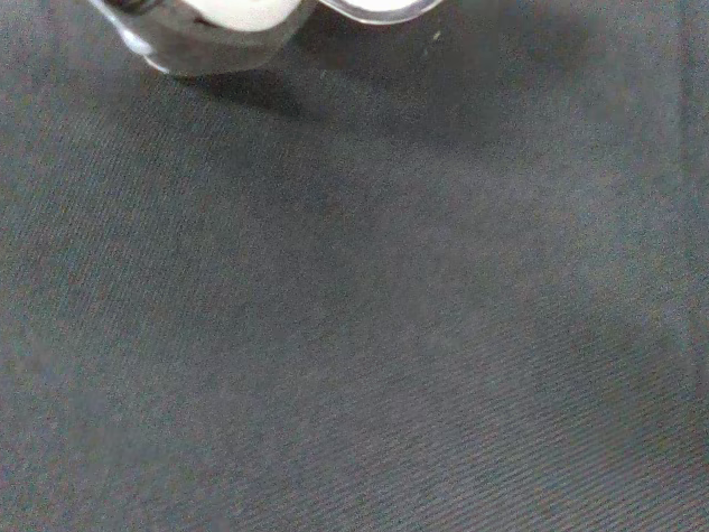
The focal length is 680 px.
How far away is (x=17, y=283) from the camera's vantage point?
102mm

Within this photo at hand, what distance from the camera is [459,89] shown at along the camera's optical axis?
0.453ft

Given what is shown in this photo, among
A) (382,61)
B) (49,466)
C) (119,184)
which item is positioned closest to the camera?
(49,466)

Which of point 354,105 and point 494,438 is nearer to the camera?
point 494,438

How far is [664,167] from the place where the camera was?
14.0 centimetres

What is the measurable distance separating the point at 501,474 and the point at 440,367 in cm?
1.8

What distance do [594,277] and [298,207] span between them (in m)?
0.054

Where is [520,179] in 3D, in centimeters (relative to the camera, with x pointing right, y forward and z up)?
(3.2, 13.0, 1.6)

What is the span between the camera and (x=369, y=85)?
0.134 metres

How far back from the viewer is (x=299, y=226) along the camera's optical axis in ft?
0.381

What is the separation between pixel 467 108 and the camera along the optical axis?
13.6 cm

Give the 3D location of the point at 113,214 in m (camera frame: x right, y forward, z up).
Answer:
(-0.038, 0.110, 0.008)

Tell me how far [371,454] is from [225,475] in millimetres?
21

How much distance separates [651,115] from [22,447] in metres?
0.132

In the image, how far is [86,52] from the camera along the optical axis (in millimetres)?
124

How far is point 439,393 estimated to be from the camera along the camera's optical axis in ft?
0.352

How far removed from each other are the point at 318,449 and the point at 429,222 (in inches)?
1.78

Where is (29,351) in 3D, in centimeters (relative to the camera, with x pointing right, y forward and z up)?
(-4.6, 9.8, -1.2)

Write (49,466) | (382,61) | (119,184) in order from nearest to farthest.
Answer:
(49,466), (119,184), (382,61)

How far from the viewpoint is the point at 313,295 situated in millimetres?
111

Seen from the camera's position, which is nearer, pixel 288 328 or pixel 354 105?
pixel 288 328

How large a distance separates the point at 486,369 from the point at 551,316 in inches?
0.65
